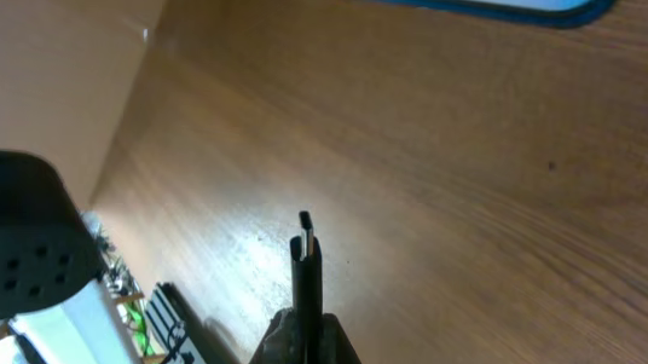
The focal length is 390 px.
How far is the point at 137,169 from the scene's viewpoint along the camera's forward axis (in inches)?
29.13

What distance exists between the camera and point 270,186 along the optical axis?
51.3 centimetres

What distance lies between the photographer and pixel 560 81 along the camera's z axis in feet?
1.076

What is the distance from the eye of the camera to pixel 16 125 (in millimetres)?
702

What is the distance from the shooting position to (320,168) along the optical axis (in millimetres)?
467

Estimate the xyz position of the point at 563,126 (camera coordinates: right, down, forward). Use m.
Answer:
(0.194, -0.045, 0.321)

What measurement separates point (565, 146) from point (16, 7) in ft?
2.658

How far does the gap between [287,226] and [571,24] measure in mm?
348

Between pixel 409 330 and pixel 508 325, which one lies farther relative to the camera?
pixel 409 330

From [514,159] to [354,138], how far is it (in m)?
0.168

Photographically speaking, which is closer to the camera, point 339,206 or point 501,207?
point 501,207

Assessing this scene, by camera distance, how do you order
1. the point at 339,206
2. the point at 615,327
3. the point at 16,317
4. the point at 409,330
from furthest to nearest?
the point at 339,206 > the point at 409,330 > the point at 615,327 > the point at 16,317

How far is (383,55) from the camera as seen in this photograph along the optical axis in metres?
0.439

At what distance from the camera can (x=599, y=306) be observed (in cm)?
28.8

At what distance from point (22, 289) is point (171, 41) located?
0.635 m

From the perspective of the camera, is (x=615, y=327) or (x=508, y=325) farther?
(x=508, y=325)

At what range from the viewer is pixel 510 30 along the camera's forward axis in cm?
36.0

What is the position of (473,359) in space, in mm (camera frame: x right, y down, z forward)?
(126, 151, 332)

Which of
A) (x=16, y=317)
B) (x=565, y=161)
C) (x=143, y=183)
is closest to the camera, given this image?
(x=16, y=317)

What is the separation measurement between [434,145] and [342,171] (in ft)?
0.357

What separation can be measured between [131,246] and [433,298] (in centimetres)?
57.5

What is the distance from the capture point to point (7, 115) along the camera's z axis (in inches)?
27.08

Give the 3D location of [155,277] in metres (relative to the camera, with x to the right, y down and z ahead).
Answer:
(-0.282, 0.160, 0.644)
